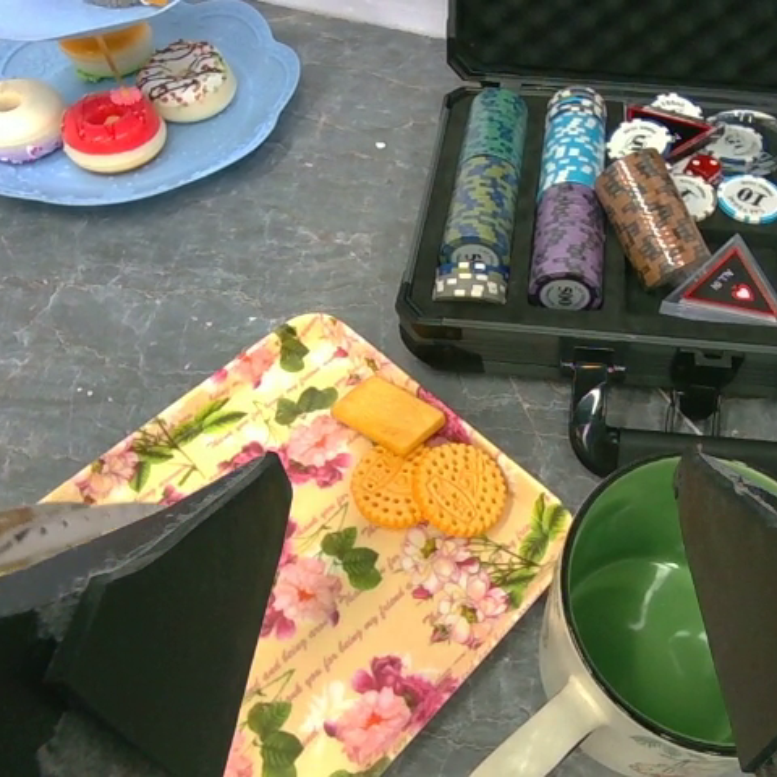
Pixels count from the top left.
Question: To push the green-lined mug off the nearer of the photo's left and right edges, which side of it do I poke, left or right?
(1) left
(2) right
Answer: (1)

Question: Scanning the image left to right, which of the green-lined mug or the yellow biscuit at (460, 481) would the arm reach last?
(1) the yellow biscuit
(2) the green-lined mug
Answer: (2)

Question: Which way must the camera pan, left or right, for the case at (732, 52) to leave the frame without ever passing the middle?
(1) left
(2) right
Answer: (1)

